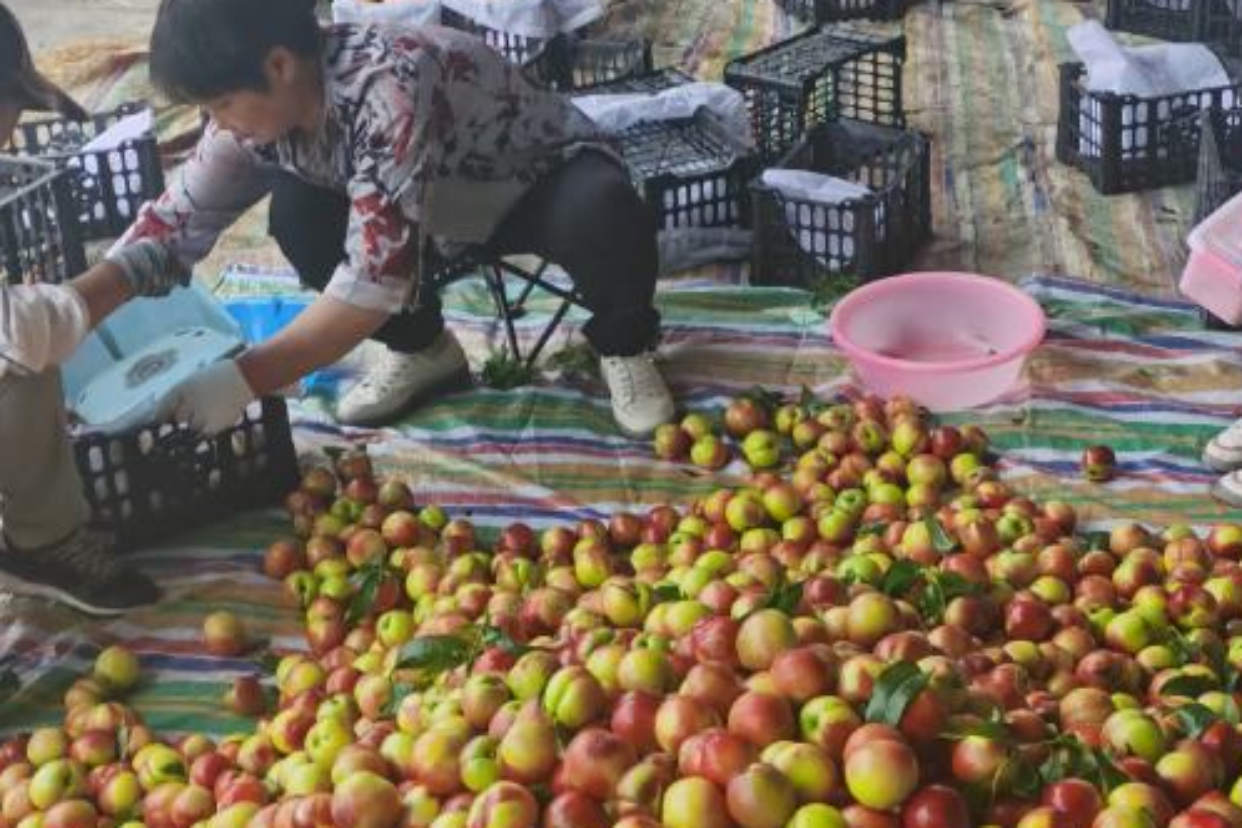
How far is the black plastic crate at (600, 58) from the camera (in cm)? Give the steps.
Edge pixels: (562, 64), (651, 53)
Physical span ≈ 28.4 cm
Span in the image = √((651 - 562)² + (64 - 53)²) = 90 px
Focal length ≈ 1830 px
Distance from the camera = focal length × physical span / span in the image = 1830 × 28.4 / 90 = 577.5 cm
